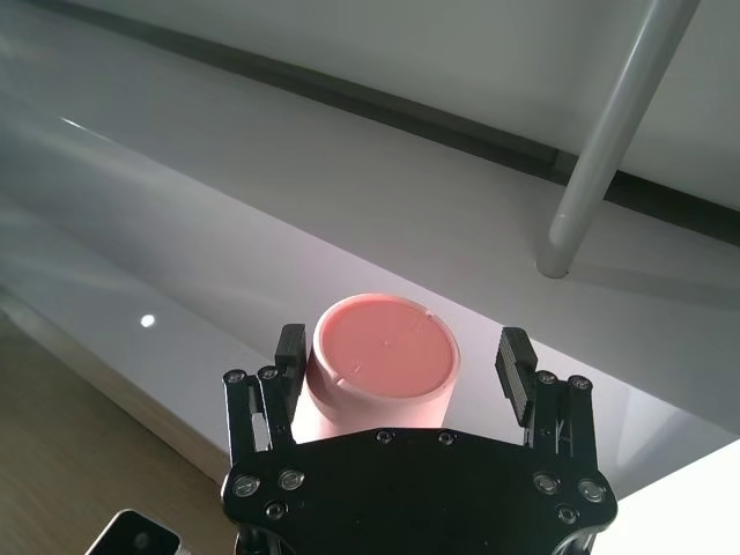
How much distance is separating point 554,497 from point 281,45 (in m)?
1.107

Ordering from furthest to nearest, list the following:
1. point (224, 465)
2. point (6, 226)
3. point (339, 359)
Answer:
point (6, 226), point (224, 465), point (339, 359)

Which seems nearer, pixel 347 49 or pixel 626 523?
pixel 626 523

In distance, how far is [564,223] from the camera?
61.4 cm

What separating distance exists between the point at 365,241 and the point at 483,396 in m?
0.313

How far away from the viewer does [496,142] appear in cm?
92.2

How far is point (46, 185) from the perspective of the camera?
1219 millimetres

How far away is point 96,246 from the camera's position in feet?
4.328

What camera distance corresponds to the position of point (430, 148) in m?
0.913

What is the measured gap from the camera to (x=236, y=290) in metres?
0.990

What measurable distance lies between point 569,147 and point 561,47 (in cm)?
17.2

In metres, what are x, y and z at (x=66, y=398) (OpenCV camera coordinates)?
(-0.774, 0.292, 1.140)

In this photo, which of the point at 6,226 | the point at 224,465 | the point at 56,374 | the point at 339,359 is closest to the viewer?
the point at 339,359

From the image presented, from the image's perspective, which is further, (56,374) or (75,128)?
(56,374)

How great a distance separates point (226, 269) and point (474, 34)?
0.646 m

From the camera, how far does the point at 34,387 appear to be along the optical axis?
3.804 ft

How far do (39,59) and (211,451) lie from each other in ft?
3.545

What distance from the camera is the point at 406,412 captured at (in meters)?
0.151

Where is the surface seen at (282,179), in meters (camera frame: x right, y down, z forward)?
(-0.163, -0.186, 0.823)

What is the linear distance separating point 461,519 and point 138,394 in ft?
3.916

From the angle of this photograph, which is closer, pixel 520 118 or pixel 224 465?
pixel 520 118

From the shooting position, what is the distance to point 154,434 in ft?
3.600

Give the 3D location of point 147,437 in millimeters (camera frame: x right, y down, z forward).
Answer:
(-534, 367, 1071)
